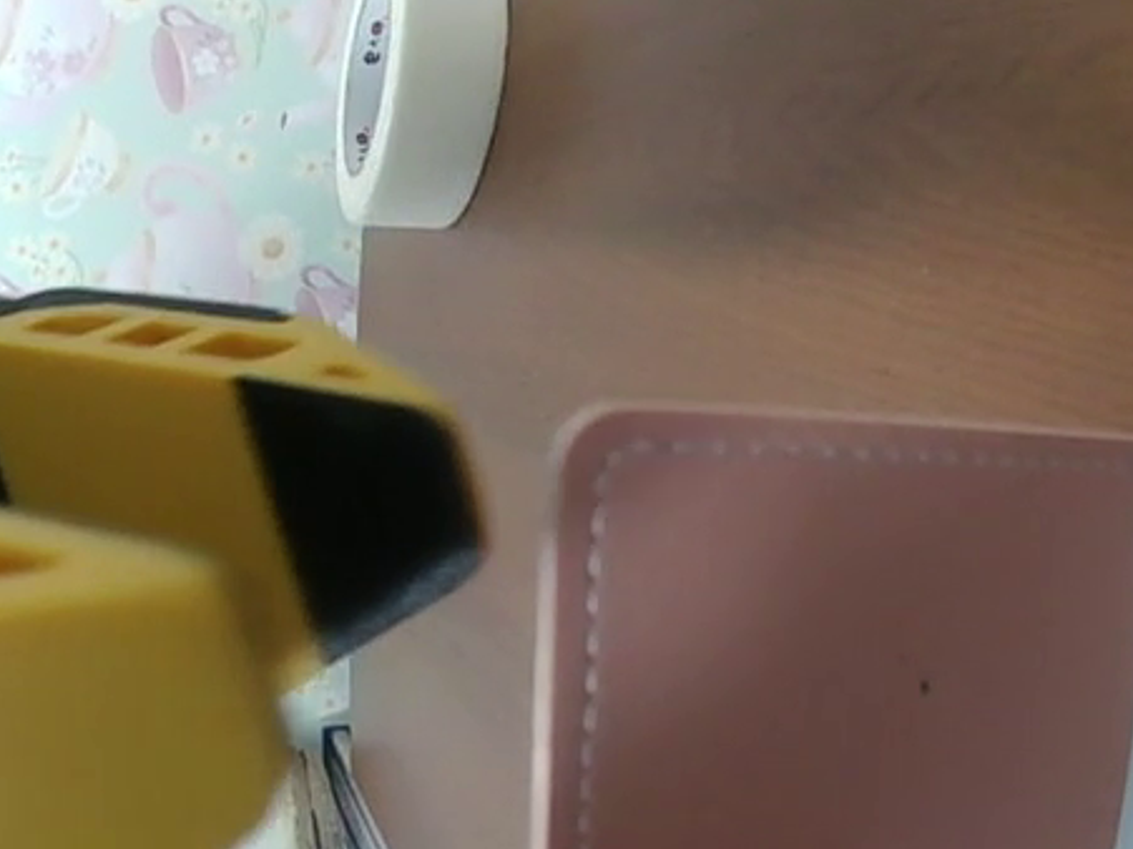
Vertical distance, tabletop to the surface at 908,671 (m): 0.048
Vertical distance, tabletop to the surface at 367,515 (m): 0.087
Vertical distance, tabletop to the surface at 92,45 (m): 0.157
